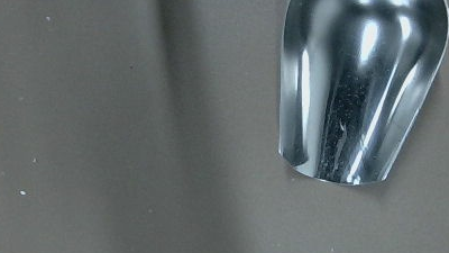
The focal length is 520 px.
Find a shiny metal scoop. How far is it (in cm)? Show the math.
Position in the image: (366, 29)
Edge pixels: (290, 4), (443, 48)
Size in pixels = √((443 - 290)² + (48 - 4)²) = 159 px
Actual size ≈ 9.7 cm
Depth = focal length · actual size / size in pixels = 520 · 9.7 / 159 = 31.7 cm
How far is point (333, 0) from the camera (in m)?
0.32
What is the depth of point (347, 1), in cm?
31.6
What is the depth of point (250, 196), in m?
0.35
